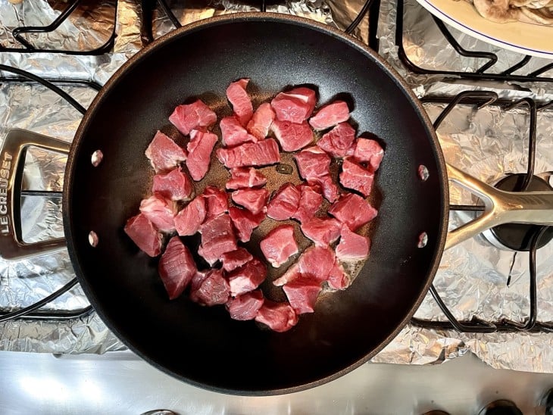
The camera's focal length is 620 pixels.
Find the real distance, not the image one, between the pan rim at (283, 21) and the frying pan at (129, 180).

about 18.4cm

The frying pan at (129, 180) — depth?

about 52.7cm

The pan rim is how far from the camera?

about 48.1cm

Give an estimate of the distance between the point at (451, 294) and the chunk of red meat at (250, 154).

about 21.9cm

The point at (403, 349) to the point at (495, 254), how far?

about 11.9cm

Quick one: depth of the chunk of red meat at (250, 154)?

about 53.3cm

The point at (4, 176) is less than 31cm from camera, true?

nope

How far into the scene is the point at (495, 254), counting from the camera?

about 55.7cm

